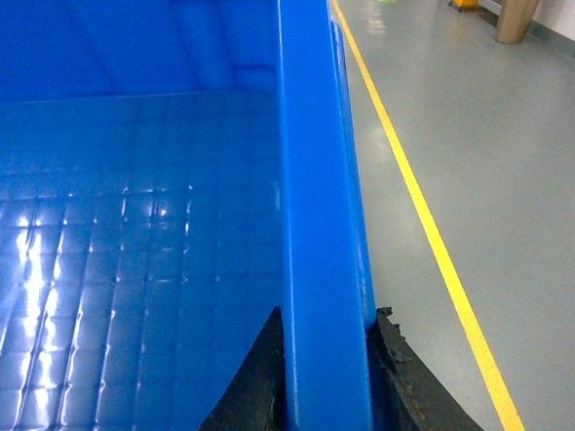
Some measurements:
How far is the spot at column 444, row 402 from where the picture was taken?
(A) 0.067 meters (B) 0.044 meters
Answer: A
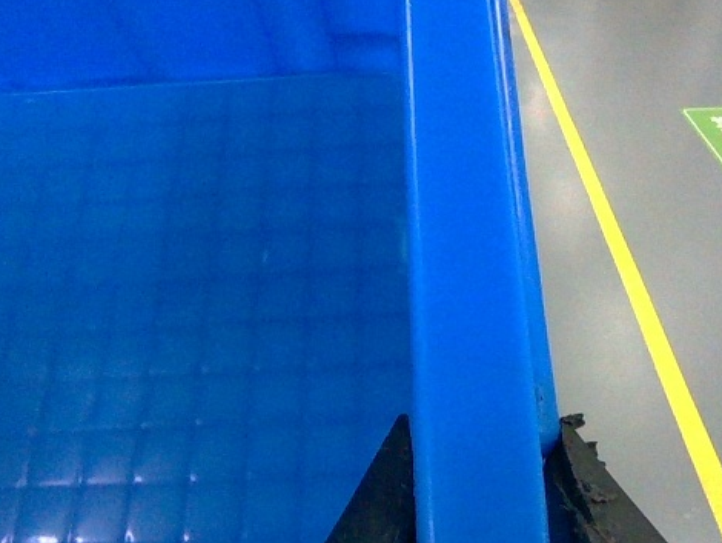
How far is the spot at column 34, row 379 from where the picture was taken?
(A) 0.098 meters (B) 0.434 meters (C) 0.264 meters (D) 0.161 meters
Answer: C
